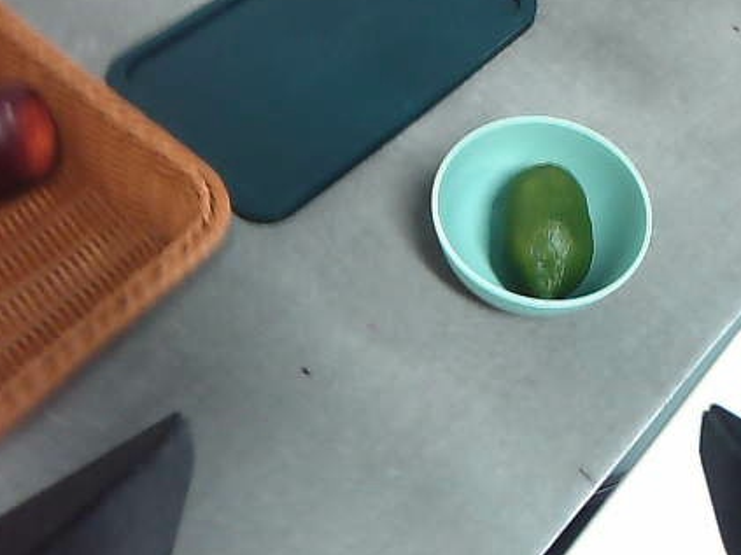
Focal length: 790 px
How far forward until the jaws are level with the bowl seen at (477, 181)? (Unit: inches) 13.7 inches
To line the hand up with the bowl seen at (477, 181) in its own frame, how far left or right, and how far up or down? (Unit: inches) right: 0.6 inches, then down: 2.4 inches
